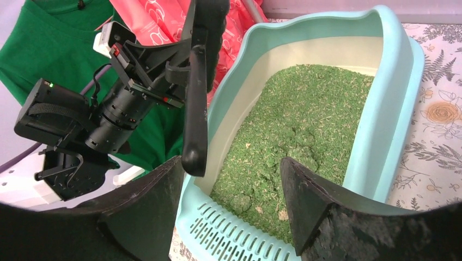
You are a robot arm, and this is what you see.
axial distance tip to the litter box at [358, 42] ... 321 millimetres
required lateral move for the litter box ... Right
